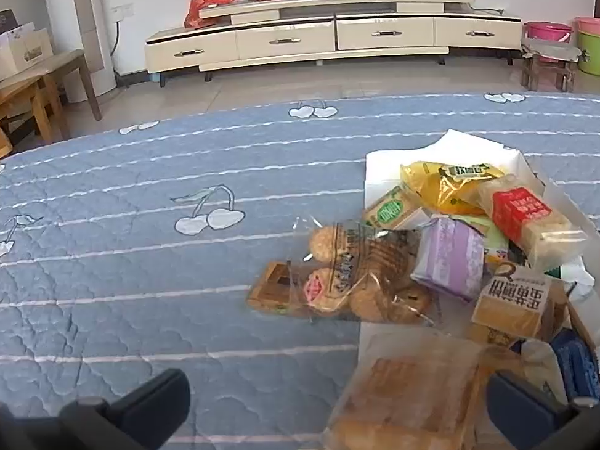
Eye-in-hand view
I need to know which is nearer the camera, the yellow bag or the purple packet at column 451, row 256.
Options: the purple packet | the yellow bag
the purple packet

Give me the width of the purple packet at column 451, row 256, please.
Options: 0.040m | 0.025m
0.040m

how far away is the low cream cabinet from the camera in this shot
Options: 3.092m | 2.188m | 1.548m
2.188m

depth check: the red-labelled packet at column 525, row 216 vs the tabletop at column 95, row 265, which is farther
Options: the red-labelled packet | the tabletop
the tabletop

